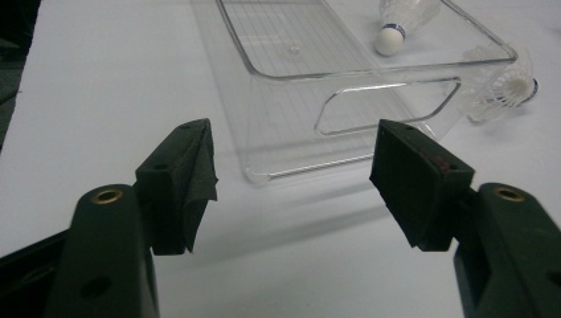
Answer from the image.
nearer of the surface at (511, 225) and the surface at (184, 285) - The surface at (511, 225)
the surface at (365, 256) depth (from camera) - 16.2 centimetres
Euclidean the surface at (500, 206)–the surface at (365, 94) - 18.9 centimetres
